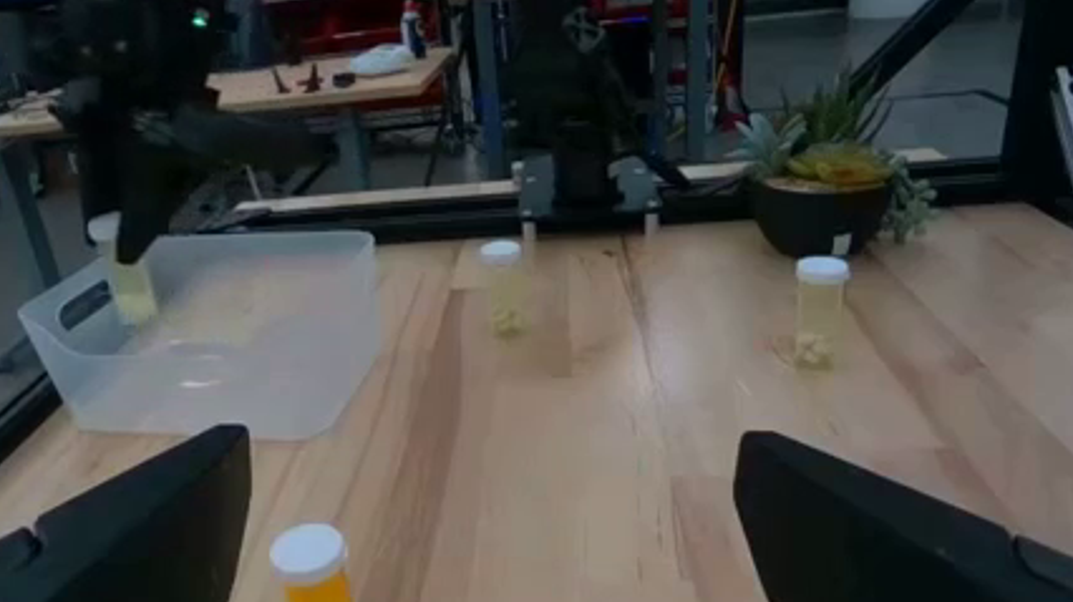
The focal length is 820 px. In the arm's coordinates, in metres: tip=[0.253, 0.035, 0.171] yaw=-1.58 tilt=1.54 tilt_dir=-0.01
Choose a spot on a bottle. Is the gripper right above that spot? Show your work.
Bottle: pixel (311, 547)
Spot straight below the gripper: below the picture
Error right in the picture ≈ -0.068 m
Error up in the picture ≈ 0.143 m
Picture right, in the arm's axes = (cos(yaw), sin(yaw)) = (cos(-1.58), sin(-1.58)) = (-0.009, -1.000)
Picture up, in the arm's axes = (-sin(yaw), cos(yaw)) = (1.000, -0.009)
Move = error right * picture right + error up * picture up = -0.068 * (-0.009, -1.000) + 0.143 * (1.000, -0.009) = (0.144, 0.067) m
New position = tip + move = (0.253, 0.035) + (0.144, 0.067) = (0.397, 0.102) m
Length of the move = sqrt(0.144^2 + 0.067^2) = 0.159 m
Lined up (within 0.02 m)? 0.159 >= 0.02, so no
